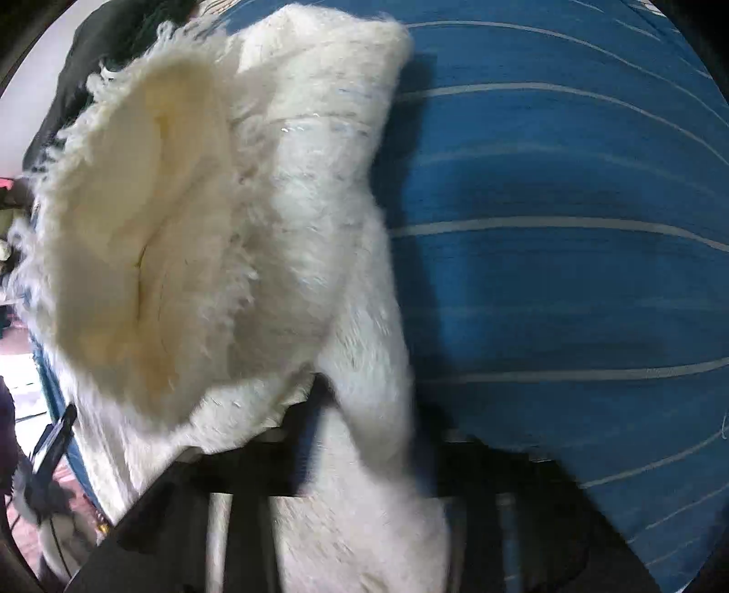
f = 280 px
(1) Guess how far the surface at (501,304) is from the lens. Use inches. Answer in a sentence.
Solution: The depth of the surface at (501,304) is 3 inches.
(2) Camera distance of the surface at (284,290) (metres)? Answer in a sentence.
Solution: Relative to the camera, the surface at (284,290) sits at a depth of 0.08 metres.
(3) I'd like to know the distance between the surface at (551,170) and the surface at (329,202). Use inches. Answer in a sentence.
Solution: The distance separating the surface at (551,170) and the surface at (329,202) is roughly 3 inches.
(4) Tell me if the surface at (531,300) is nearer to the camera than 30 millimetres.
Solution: no
